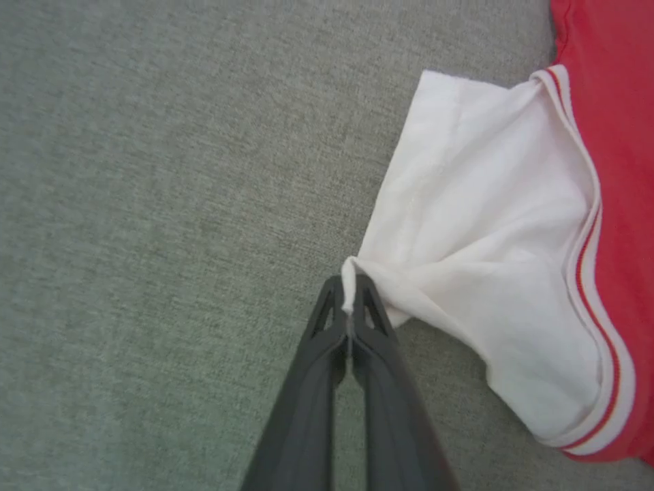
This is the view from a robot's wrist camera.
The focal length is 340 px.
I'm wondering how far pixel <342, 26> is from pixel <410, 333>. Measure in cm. ~12.5 centimeters
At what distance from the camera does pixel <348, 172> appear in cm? ~12.1 centimeters
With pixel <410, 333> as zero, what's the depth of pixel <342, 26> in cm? ~2.1 centimeters
